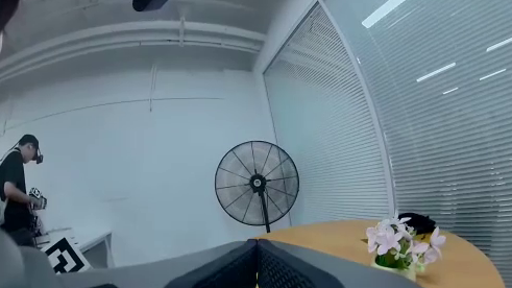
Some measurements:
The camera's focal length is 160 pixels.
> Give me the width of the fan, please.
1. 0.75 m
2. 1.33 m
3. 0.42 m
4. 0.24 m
1. 0.75 m
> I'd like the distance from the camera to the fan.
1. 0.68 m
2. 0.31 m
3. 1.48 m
3. 1.48 m
